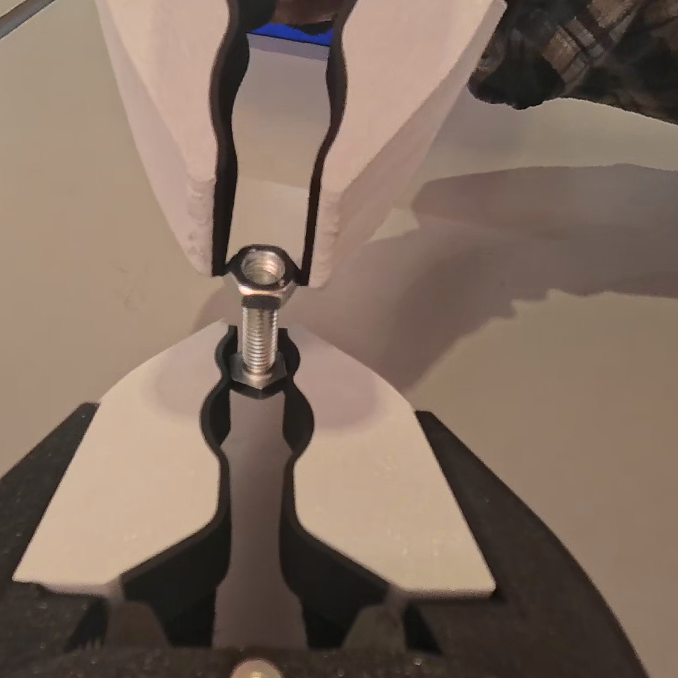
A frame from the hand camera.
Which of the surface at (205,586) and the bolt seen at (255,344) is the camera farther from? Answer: bolt seen at (255,344)
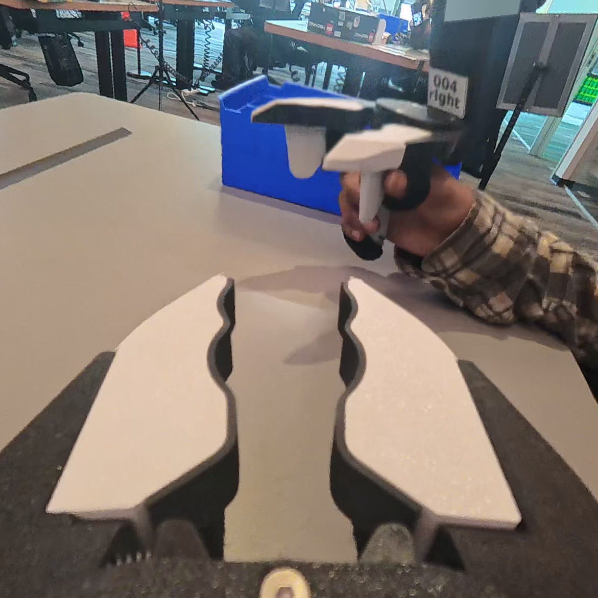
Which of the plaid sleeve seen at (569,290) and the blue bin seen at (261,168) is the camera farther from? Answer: blue bin
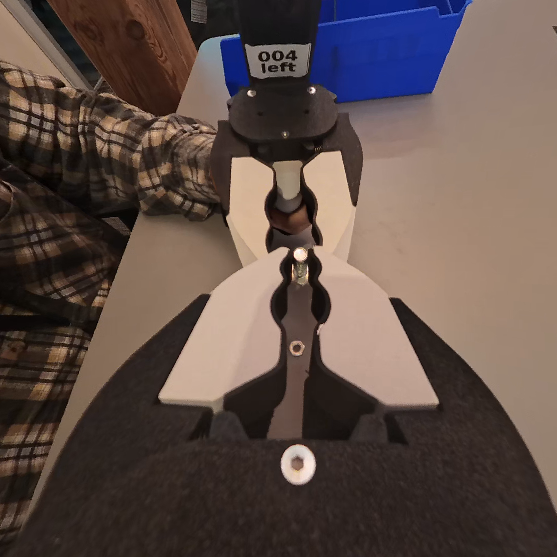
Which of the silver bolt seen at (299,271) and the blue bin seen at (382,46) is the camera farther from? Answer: blue bin
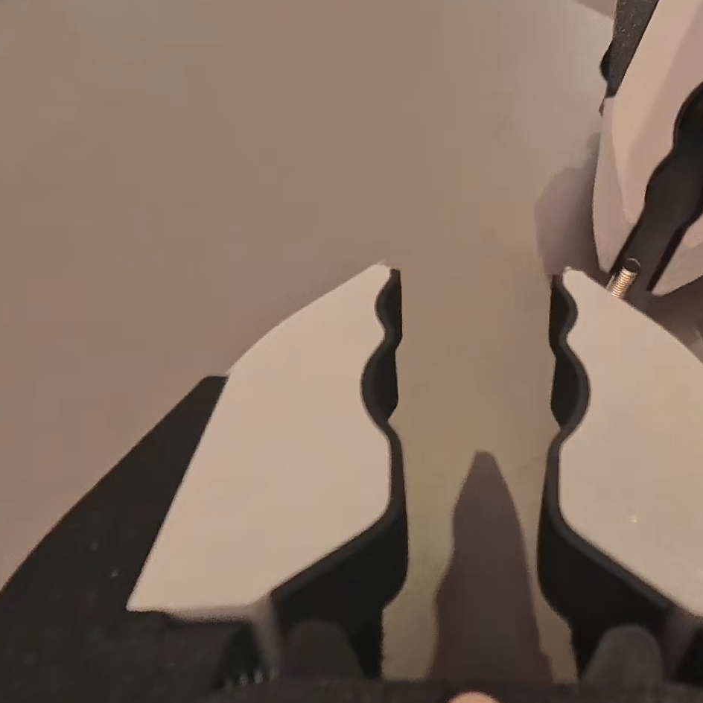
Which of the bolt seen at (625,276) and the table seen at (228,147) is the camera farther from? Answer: table
